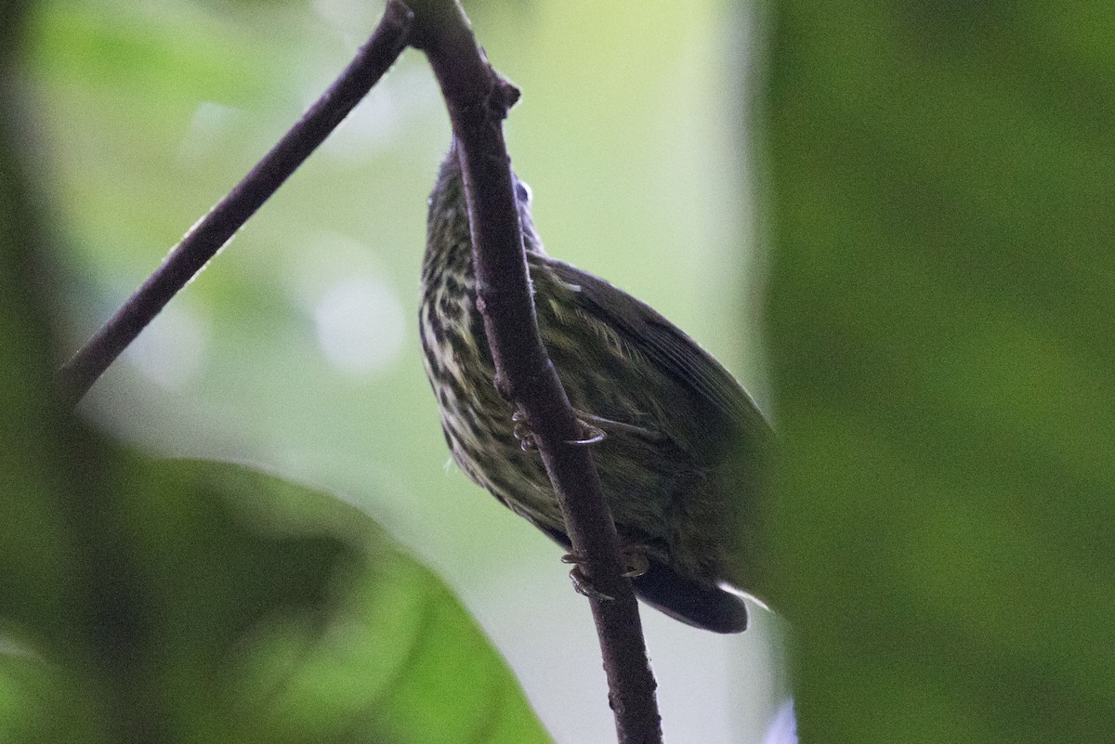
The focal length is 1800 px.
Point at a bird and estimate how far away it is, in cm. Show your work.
Pixel: (626, 409)
Endpoints: (429, 199), (757, 596)
Size in pixels = √((757 - 429)² + (596 - 199)²) = 515 px
Physical size ≈ 8.3 cm
Distance from the camera = focal length · physical size / size in pixels = 1800 · 8.3 / 515 = 29.0 cm
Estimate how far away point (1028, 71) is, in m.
0.130
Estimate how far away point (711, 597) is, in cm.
30.1
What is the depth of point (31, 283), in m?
0.131
